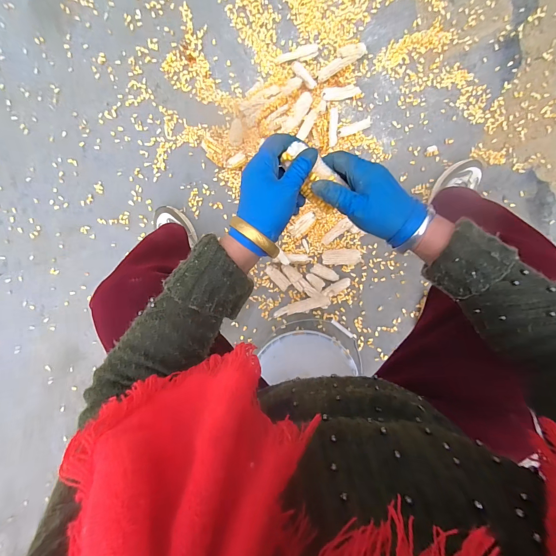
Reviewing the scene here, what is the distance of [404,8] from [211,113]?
56.6 centimetres

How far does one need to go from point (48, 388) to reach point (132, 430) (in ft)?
3.29

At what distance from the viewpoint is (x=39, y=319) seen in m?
0.85

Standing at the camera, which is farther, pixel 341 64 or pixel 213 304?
pixel 341 64

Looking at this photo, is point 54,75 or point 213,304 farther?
point 54,75

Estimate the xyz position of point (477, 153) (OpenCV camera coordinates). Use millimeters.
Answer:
(538, -336, 791)

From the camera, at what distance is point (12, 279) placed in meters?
0.84

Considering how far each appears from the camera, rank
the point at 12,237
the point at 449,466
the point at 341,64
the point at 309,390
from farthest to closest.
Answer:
the point at 12,237 > the point at 341,64 > the point at 309,390 > the point at 449,466

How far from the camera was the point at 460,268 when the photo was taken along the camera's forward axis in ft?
0.95

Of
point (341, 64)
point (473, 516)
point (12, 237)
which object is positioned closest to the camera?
point (473, 516)

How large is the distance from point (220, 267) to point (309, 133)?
59.7 cm

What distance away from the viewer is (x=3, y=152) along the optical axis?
78.6cm

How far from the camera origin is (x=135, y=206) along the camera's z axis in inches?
31.86

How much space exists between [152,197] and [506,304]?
0.81 m

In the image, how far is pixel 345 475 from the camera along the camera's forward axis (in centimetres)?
20.6

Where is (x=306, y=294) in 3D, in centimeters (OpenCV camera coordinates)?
(8.0, 4.5, 80.9)

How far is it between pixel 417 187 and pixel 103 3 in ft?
3.10

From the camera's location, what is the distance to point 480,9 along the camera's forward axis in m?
0.76

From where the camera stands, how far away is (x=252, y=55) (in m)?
0.76

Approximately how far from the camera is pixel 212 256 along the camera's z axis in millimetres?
294

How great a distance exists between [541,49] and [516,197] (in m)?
0.39

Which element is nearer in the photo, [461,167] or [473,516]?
[473,516]

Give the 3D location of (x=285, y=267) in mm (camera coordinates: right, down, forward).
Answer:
(21, -29, 809)
